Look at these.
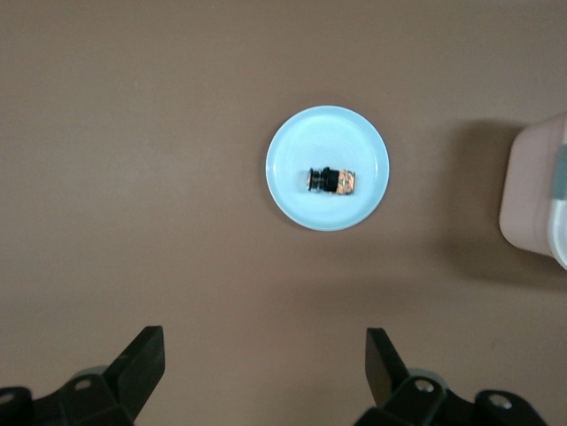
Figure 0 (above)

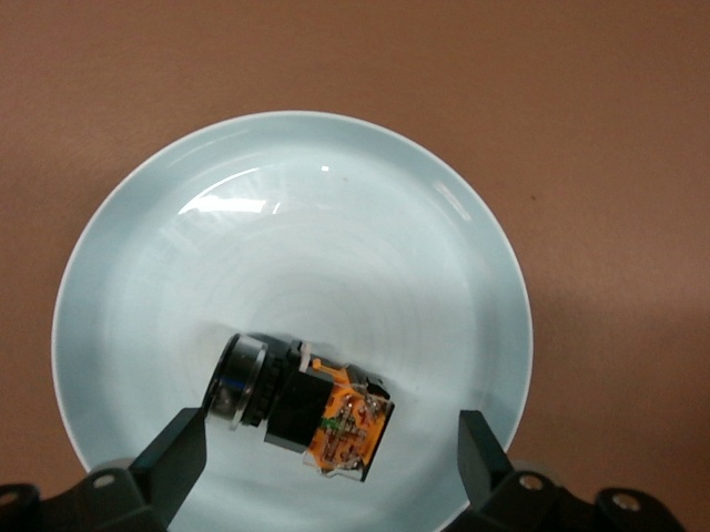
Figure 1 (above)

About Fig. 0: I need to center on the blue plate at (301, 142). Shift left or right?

Going by the photo, right.

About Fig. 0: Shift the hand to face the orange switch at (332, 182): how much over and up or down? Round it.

Move 8 cm right and 8 cm up.

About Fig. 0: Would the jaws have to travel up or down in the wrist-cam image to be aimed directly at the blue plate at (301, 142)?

Go up.

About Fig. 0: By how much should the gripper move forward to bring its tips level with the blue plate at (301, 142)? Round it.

Approximately 38 cm.

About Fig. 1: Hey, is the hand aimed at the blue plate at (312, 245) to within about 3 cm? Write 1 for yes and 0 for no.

0

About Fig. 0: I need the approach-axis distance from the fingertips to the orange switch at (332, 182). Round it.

Estimated 35 cm.

